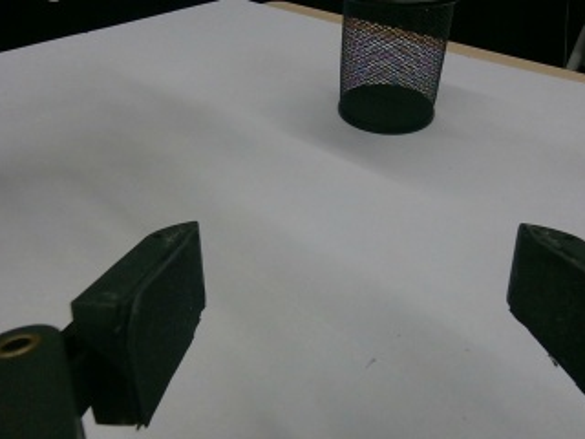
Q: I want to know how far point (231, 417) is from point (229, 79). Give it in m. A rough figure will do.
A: 0.33
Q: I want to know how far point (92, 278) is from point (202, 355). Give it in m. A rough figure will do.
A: 0.08
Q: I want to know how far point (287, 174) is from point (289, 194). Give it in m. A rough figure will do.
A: 0.02
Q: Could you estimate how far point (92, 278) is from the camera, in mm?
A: 216
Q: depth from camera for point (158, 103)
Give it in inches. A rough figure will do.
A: 14
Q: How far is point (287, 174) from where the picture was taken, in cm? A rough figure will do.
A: 28
